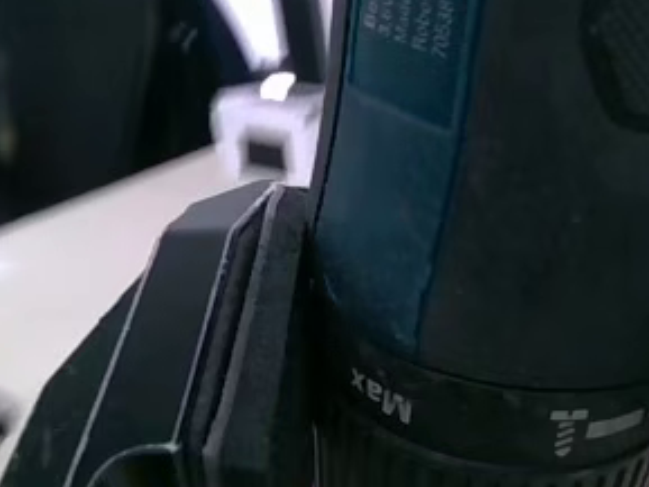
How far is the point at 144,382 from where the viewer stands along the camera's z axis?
0.208 ft

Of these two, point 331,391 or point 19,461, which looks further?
point 331,391

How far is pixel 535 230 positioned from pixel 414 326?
0.042ft

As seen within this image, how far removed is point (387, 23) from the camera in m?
0.063

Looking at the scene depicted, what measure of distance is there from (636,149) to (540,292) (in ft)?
0.042

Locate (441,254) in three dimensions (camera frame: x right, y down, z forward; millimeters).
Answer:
(9, 1, 66)

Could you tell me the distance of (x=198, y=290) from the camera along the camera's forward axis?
7.1 cm

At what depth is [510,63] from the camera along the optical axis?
59 millimetres

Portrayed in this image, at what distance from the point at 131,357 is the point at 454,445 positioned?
0.027 meters

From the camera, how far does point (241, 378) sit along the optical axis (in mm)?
65

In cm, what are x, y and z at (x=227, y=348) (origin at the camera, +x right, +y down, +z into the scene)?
(-0.7, 0.8, 6.8)

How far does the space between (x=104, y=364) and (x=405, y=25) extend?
3.2cm

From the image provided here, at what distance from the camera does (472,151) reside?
62mm

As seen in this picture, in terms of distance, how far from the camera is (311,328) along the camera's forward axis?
8.0 cm

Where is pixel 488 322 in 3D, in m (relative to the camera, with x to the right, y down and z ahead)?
(0.013, 0.006, 0.068)

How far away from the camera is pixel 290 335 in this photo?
0.072 meters

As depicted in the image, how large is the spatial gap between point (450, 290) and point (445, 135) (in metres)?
0.012

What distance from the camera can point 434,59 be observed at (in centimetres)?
6.2

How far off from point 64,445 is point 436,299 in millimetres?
28

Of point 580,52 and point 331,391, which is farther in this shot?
point 331,391
